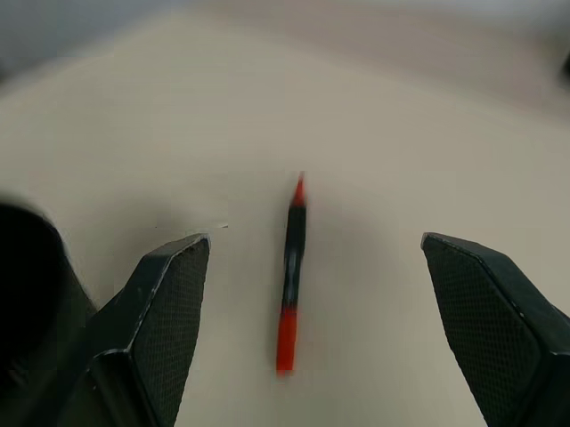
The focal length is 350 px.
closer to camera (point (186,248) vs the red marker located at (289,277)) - point (186,248)
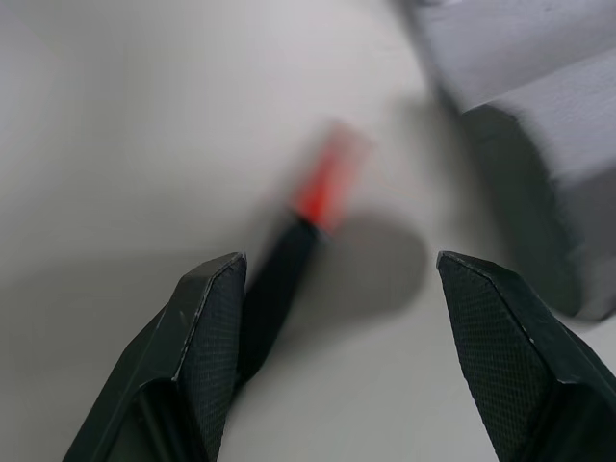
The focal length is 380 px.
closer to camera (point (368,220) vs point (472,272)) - point (472,272)
